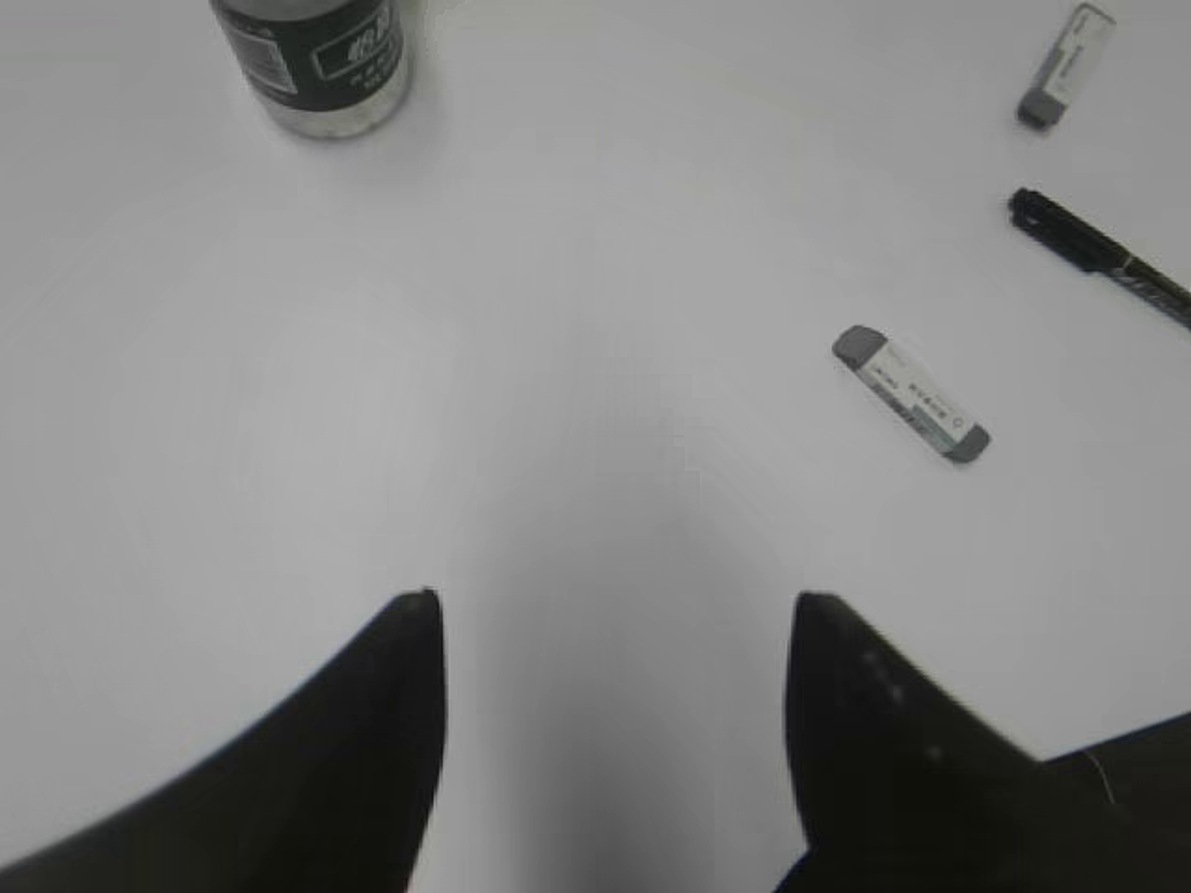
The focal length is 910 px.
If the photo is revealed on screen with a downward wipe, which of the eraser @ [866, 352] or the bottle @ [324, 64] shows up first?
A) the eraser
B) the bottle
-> B
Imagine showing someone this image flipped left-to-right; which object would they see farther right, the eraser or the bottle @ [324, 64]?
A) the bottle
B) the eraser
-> A
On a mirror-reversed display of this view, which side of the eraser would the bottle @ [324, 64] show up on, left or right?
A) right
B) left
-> A
